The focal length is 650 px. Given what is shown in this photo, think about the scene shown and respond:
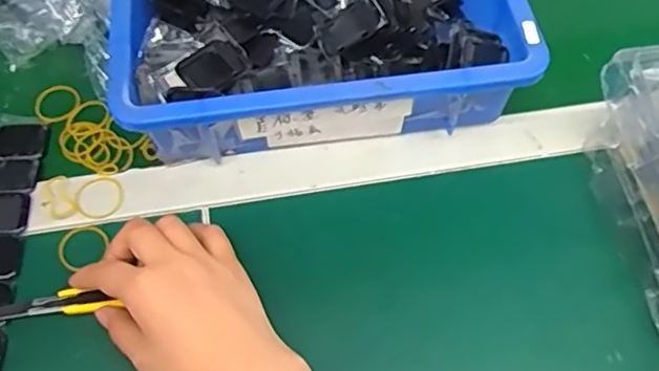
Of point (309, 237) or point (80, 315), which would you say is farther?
point (309, 237)

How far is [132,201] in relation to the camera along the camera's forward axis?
18.25 inches

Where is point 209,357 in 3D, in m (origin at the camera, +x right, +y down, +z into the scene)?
(-0.064, 0.092, 0.346)

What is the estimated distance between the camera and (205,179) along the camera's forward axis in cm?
47.0

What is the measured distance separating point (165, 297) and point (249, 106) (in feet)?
0.431

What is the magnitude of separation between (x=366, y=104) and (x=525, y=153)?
13.0 cm

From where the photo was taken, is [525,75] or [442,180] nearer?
[525,75]

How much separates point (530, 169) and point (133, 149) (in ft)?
0.968

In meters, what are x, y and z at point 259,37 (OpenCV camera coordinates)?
(-0.050, -0.106, 0.465)

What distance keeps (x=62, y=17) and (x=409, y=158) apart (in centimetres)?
28.1

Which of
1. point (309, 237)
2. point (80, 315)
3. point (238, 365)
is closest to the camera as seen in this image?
point (238, 365)

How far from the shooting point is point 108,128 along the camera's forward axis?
1.631 ft

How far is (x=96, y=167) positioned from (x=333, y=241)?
184mm

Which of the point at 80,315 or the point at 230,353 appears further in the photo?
the point at 80,315

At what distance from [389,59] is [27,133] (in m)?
0.279

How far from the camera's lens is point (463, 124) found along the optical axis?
0.491 meters

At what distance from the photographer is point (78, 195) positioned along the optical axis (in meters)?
0.466

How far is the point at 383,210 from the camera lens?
474mm

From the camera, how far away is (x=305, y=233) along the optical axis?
1.553 feet

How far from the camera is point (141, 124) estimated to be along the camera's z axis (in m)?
0.414

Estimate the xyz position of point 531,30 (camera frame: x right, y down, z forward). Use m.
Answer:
(0.139, -0.107, 0.449)

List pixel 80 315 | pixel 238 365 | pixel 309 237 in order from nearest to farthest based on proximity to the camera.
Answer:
pixel 238 365 < pixel 80 315 < pixel 309 237

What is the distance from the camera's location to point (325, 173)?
18.69 inches
